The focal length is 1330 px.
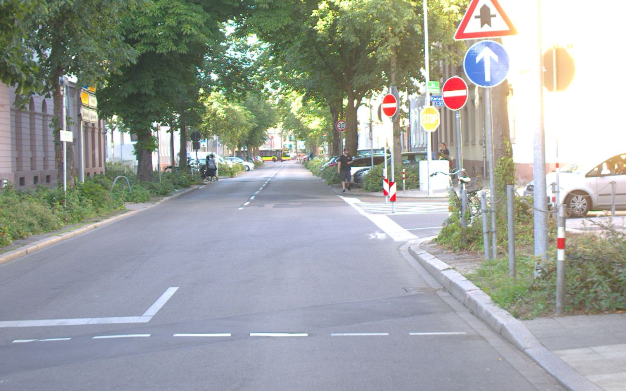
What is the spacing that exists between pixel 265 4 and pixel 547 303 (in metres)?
45.7

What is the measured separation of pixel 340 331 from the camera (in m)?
11.8

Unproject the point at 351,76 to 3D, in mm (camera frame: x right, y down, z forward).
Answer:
(1862, -5720, 64143)

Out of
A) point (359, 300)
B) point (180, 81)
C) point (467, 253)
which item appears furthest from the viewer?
point (180, 81)

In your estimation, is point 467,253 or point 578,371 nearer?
point 578,371

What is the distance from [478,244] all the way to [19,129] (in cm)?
3566

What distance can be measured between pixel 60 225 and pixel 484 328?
58.8ft

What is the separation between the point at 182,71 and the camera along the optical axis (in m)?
52.3

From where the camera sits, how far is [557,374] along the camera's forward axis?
31.4 feet

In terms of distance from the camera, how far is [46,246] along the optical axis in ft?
80.3

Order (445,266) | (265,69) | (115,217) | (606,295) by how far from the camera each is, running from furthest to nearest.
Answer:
(265,69) > (115,217) > (445,266) > (606,295)

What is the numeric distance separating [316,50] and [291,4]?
8.21 meters

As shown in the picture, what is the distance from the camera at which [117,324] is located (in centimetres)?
1257

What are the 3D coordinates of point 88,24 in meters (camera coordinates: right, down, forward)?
(-5.87, -4.45, 34.65)

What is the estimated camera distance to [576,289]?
481 inches

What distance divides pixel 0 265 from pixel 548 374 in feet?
42.0

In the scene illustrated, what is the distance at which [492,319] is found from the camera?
1283cm

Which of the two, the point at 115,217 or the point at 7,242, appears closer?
the point at 7,242

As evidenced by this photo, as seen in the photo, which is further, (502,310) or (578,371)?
(502,310)

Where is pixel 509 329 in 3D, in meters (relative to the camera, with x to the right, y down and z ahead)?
(1.74, 1.18, 11.79)

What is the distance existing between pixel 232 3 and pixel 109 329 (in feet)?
132

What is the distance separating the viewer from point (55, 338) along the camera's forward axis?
11.6 m

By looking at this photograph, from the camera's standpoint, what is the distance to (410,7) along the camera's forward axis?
48202mm
